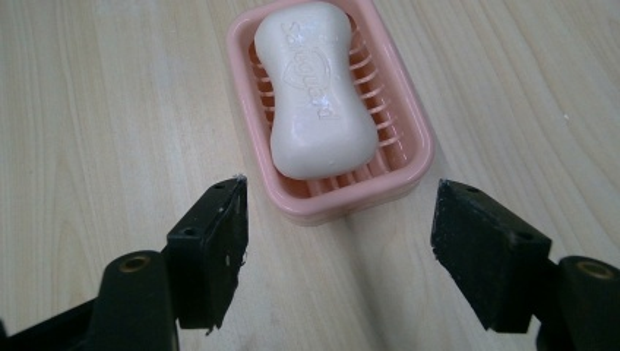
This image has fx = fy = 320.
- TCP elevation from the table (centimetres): 6.8
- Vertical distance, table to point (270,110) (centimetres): 2.9
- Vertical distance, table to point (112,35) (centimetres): 0.0
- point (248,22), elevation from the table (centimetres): 3.4
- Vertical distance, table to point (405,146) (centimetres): 2.2
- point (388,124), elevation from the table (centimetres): 1.8
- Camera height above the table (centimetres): 17.9
